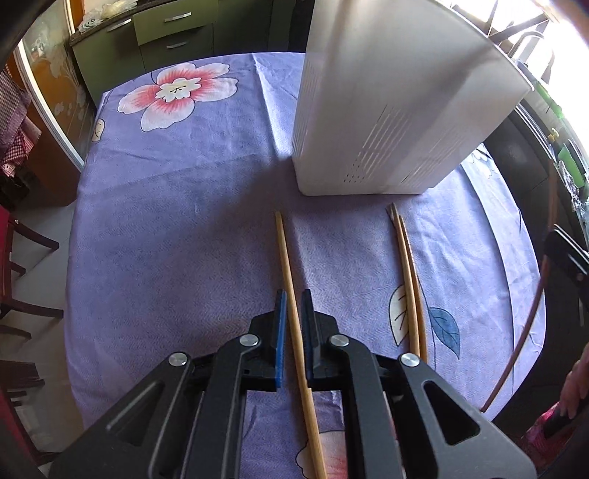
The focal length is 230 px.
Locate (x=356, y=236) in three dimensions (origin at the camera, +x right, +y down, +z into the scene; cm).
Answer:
(4.9, -0.4, 16.9)

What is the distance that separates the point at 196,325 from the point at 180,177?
0.119 m

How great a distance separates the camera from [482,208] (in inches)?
8.36

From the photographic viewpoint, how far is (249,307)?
0.462 ft

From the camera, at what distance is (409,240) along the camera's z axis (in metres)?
0.173

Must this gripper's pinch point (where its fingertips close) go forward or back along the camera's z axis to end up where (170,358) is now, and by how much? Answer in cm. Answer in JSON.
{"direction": "back", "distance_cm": 6.6}

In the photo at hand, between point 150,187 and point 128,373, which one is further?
point 150,187

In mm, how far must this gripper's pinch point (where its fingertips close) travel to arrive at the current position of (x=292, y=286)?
18

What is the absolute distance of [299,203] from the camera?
0.567 feet

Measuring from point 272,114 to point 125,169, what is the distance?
159 millimetres

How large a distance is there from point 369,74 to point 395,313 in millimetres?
154

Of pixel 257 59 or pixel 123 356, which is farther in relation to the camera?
pixel 257 59

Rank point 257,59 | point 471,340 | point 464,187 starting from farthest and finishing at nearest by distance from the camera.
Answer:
point 257,59, point 464,187, point 471,340

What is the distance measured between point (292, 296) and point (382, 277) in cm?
7.1

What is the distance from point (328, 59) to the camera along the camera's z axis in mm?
73

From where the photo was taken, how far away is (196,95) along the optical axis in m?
0.212

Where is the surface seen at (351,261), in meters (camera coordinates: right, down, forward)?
(0.043, 0.014, 0.162)

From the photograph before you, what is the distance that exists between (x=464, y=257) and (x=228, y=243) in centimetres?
21.9

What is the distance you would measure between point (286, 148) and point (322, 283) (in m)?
0.122

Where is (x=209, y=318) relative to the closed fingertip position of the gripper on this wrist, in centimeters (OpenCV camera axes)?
(-5.4, 1.5, 0.3)

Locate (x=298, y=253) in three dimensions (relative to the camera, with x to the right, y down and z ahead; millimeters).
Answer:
(4, 8, 158)

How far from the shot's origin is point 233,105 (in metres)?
0.208

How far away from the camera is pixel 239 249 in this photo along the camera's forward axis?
0.503 ft

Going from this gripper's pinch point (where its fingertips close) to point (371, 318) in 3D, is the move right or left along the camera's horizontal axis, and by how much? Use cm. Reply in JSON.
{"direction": "right", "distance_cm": 5.6}

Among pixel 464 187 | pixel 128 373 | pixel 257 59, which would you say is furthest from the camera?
pixel 257 59

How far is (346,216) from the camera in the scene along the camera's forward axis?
174mm

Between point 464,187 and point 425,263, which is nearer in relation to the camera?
point 425,263
